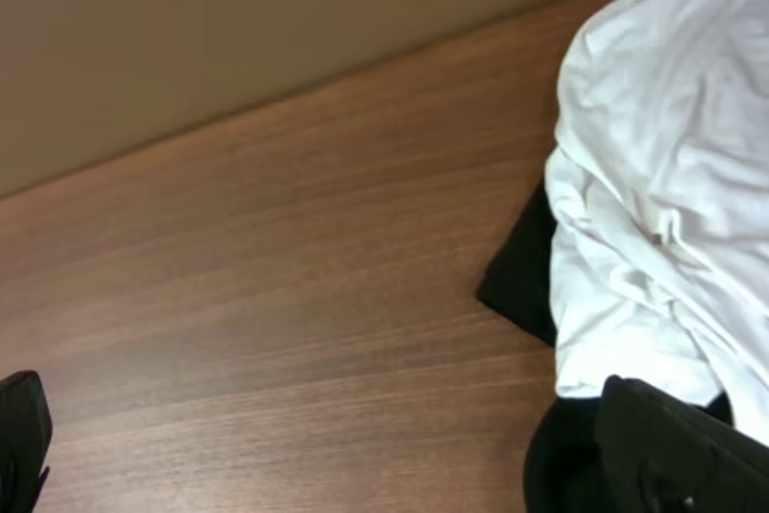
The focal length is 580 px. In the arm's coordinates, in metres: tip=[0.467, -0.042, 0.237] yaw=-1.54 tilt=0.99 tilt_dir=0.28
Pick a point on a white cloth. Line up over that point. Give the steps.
White cloth: at (727, 165)
Going straight down, the gripper lands at: (502, 480)
Error right in the picture: about 0.141 m
Error up in the picture: about 0.148 m
Picture right, in the arm's axes = (cos(yaw), sin(yaw)) = (cos(-1.54), sin(-1.54)) = (0.031, -1.000)
Picture up, in the arm's axes = (-sin(yaw), cos(yaw)) = (1.000, 0.031)
Move = error right * picture right + error up * picture up = 0.141 * (0.031, -1.000) + 0.148 * (1.000, 0.031) = (0.152, -0.136) m
Target = tip + move = (0.467, -0.042) + (0.152, -0.136) = (0.619, -0.178) m
Distance to move = sqrt(0.152^2 + (-0.136)^2) = 0.204 m
Already lined up (within 0.02 m)? 0.204 >= 0.02, so no
